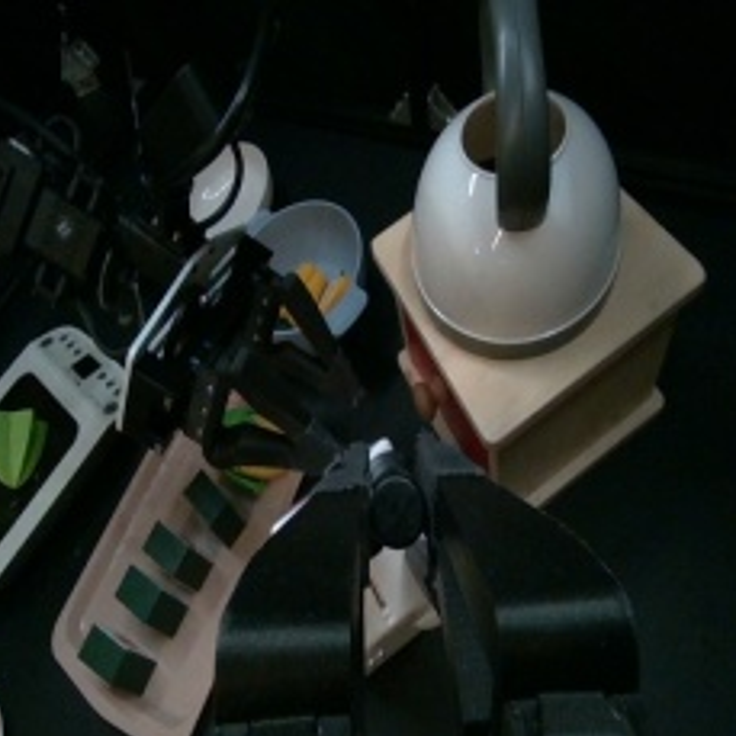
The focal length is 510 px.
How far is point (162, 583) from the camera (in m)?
0.397
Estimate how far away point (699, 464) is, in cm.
34.8
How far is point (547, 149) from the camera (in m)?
0.223
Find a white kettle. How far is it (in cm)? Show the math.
Pixel: (515, 245)
Endpoints: (422, 178), (615, 178)
Apparent size = 615 - 422 = 193 px
Actual size ~ 10.2 cm
Depth = focal length * actual size / apparent size = 510 * 10.2 / 193 = 27.0 cm
